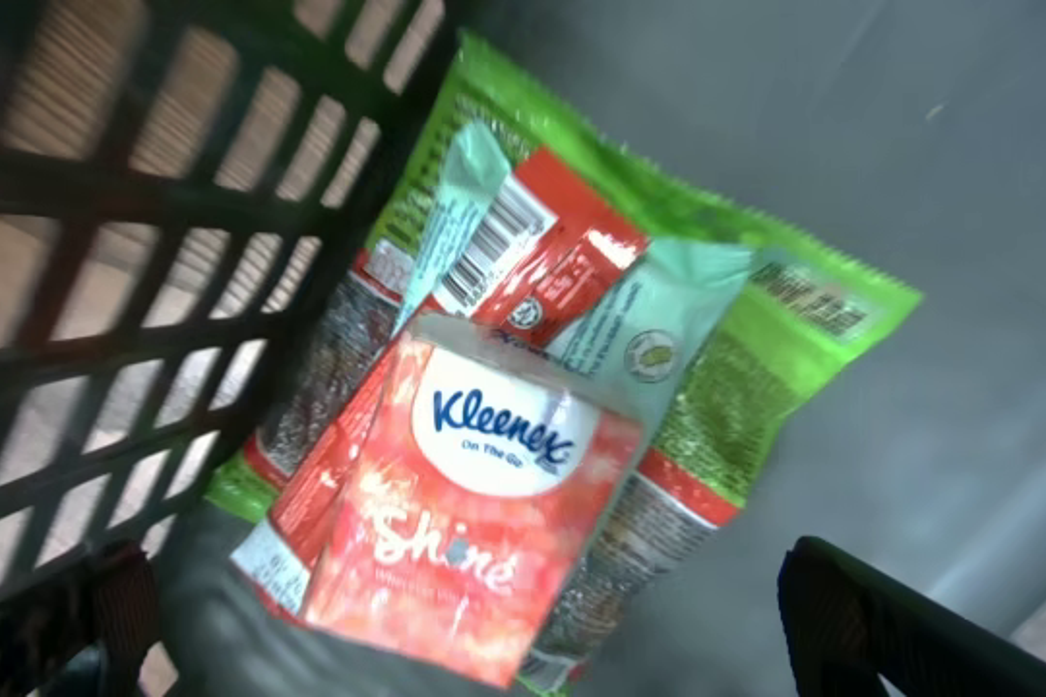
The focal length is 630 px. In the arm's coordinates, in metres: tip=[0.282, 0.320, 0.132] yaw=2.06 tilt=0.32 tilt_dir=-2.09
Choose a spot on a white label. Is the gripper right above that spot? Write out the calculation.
White label: at (500, 428)
Where the gripper would land: (495, 484)
Offset right in the picture ~ 0.001 m
Offset up in the picture ~ 0.013 m
Picture right, in the arm's axes = (cos(yaw), sin(yaw)) = (cos(2.06), sin(2.06)) = (-0.470, 0.883)
Picture up, in the arm's axes = (-sin(yaw), cos(yaw)) = (-0.883, -0.470)
Move = offset right * picture right + offset up * picture up = 0.001 * (-0.470, 0.883) + 0.013 * (-0.883, -0.470) = (-0.012, -0.005) m
Goal = tip + move = (0.282, 0.320) + (-0.012, -0.005) = (0.270, 0.315) m
Distance to move = sqrt((-0.012)**2 + (-0.005)**2) = 0.013 m
Lined up (within 0.02 m)? 0.013 < 0.02, so yes
